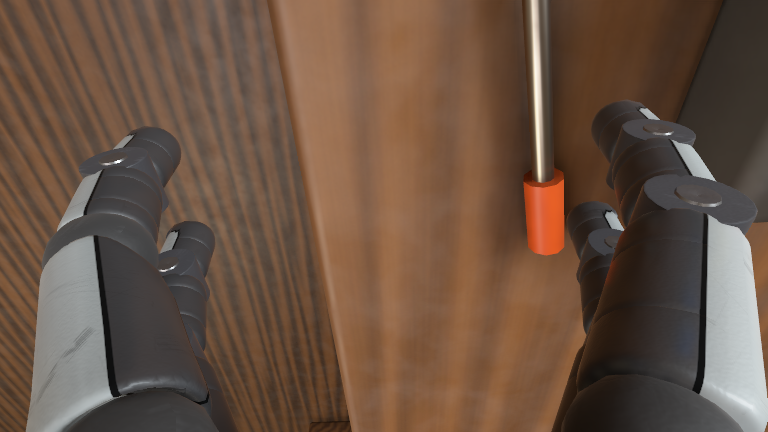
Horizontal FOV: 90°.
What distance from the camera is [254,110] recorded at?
100.4 centimetres

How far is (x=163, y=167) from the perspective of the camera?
0.369ft

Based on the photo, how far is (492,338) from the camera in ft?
1.043

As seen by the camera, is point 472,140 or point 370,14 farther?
point 472,140

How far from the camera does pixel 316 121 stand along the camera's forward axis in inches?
8.34

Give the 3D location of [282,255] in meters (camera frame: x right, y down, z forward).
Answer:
(-0.335, 0.130, 1.282)

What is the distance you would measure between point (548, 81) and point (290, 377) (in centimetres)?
173.6

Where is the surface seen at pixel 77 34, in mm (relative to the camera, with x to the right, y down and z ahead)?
(-709, -420, 898)

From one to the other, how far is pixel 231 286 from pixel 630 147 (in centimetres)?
142.2

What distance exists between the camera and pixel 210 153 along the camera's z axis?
107.2 centimetres

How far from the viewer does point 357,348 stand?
324 mm

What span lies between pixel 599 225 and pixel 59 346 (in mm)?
138

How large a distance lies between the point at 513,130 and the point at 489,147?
16 millimetres

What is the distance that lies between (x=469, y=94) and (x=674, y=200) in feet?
0.479

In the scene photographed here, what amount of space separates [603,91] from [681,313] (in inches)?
7.46

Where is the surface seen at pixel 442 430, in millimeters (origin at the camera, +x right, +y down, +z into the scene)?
(60, 222, 401)

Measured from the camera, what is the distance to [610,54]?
193 mm

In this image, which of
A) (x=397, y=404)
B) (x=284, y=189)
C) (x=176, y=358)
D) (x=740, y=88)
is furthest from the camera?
(x=284, y=189)

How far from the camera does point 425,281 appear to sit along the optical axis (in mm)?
281

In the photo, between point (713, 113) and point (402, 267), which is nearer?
point (713, 113)

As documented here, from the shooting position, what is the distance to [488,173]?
23.1 centimetres

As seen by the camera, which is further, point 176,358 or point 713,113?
point 713,113

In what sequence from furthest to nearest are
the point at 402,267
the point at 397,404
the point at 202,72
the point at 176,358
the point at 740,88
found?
1. the point at 202,72
2. the point at 397,404
3. the point at 402,267
4. the point at 740,88
5. the point at 176,358
